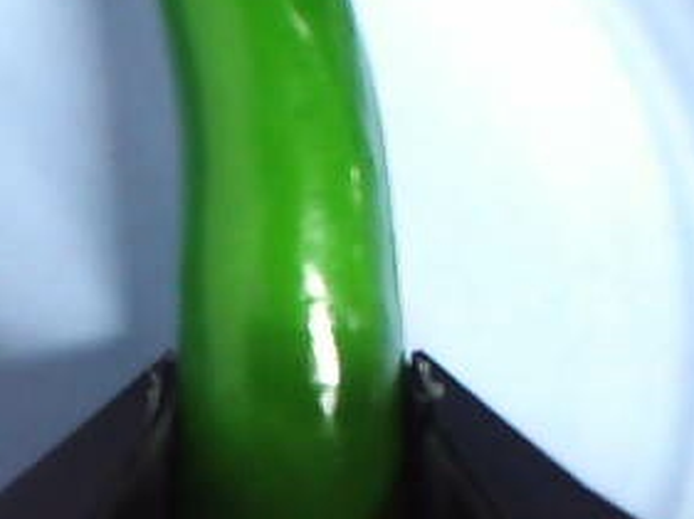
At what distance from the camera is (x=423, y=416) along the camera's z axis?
0.442ft

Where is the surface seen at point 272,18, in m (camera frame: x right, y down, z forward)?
(-0.009, -0.031, 0.142)

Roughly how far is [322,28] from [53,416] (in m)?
0.061

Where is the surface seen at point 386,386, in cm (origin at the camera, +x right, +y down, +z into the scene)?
(0.5, 1.5, 13.7)

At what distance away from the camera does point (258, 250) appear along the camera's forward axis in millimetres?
135

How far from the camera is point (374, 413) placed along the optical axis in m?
0.135

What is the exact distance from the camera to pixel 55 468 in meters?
0.113

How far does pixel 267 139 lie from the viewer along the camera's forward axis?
0.453 feet

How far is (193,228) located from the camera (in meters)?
0.141

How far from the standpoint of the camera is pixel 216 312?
13.6 centimetres

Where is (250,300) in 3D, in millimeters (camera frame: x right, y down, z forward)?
(-12, 5, 134)

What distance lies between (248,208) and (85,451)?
0.116 feet

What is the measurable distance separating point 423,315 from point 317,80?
99 millimetres

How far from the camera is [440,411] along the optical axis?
13.1cm

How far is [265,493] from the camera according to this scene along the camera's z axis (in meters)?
0.131
